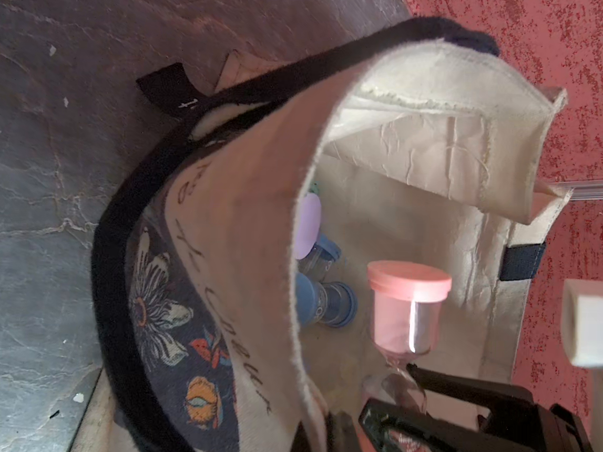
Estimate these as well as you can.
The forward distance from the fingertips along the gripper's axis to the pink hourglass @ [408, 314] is nine centimetres.
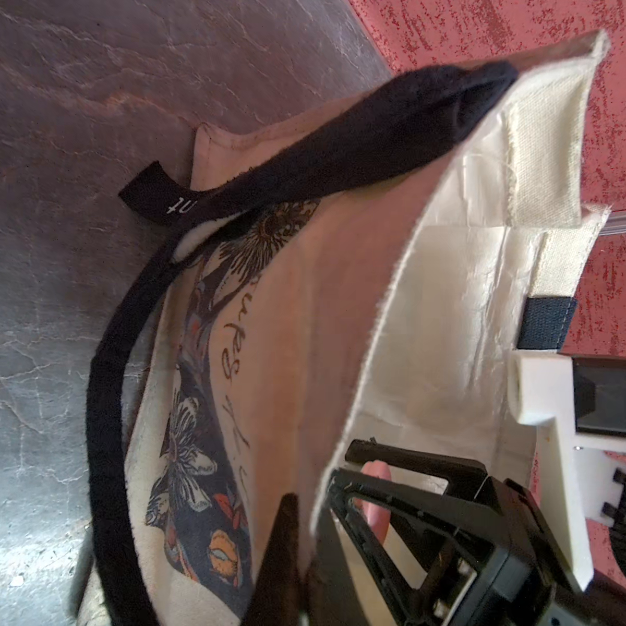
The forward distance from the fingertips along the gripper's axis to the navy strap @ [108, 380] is twelve centimetres.
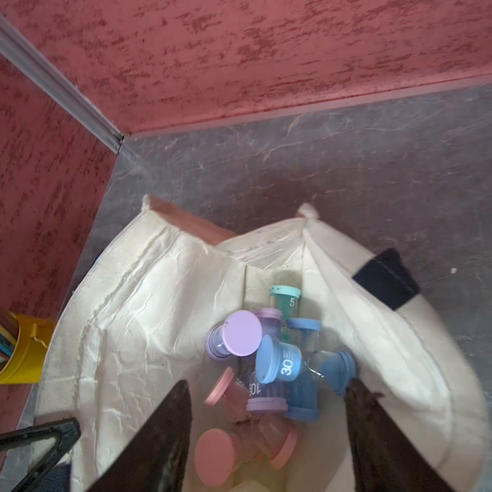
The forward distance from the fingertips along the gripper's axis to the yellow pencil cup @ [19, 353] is twenty-one centimetres.
